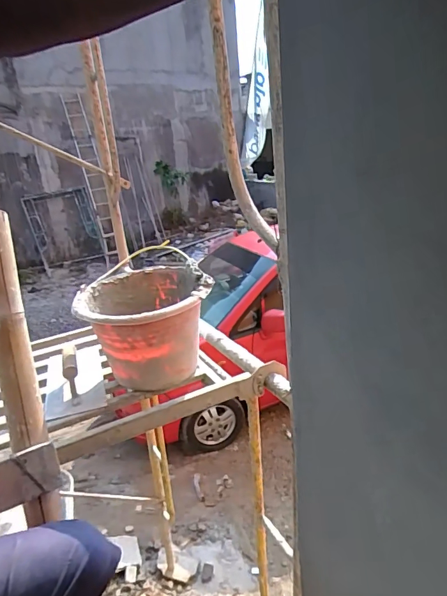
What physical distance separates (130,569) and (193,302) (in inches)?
89.77

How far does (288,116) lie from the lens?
1.479ft

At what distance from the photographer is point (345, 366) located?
52.5 cm

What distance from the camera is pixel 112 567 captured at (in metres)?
0.584

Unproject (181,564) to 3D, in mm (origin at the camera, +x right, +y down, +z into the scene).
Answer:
(-243, 1525, 2377)

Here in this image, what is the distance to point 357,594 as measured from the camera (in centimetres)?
60.9

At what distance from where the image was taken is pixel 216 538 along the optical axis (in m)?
2.536

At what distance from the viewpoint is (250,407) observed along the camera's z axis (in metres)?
1.014

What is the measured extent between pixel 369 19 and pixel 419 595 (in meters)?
0.679

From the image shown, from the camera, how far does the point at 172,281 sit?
3.228 feet

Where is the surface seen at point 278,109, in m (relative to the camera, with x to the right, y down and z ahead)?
(0.084, -0.287, 0.631)

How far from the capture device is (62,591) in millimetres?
533

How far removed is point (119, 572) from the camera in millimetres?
2387

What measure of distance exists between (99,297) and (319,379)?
22.07 inches

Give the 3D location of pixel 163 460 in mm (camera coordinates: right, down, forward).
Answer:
(-300, 816, 2087)

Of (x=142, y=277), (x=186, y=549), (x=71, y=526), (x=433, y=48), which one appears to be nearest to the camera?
(x=433, y=48)

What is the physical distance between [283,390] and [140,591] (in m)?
2.089

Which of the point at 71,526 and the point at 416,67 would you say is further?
the point at 71,526

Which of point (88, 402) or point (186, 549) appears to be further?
point (186, 549)

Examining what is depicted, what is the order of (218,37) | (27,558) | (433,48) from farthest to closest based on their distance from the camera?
(218,37) → (27,558) → (433,48)

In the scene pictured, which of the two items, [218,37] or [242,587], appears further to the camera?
[242,587]

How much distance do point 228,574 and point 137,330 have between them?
7.113 feet

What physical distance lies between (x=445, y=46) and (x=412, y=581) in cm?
63.2
